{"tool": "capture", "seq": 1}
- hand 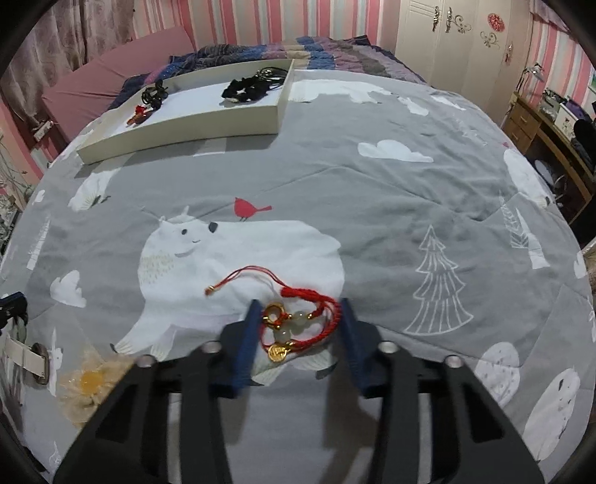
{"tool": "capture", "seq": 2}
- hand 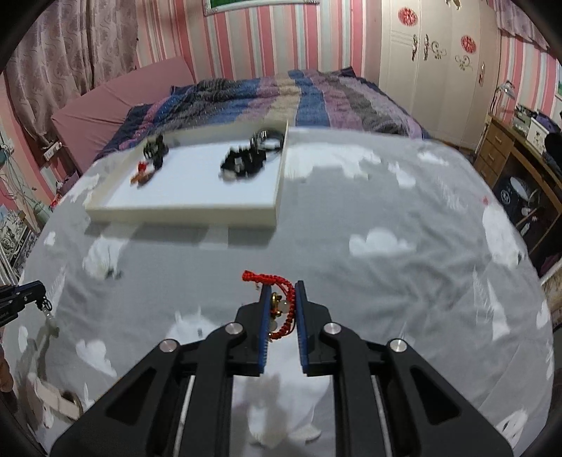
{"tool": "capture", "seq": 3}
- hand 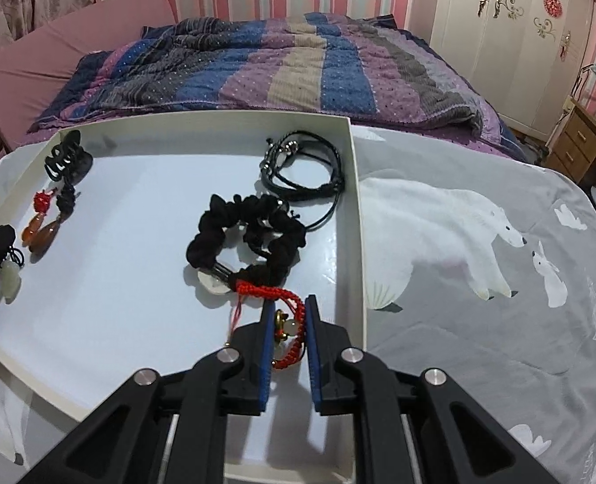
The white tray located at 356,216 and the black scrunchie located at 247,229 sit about 65 millimetres from each other.
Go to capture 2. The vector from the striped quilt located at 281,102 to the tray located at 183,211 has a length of 1238 millimetres.
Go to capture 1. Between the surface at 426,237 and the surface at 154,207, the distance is 228 millimetres.
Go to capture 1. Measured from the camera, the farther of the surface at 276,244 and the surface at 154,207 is the surface at 154,207.
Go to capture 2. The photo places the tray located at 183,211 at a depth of 237 millimetres.
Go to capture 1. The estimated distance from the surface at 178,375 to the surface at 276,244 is 104 millimetres.
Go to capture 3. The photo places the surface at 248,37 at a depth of 1056 millimetres.
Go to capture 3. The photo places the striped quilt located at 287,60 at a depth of 926 millimetres.
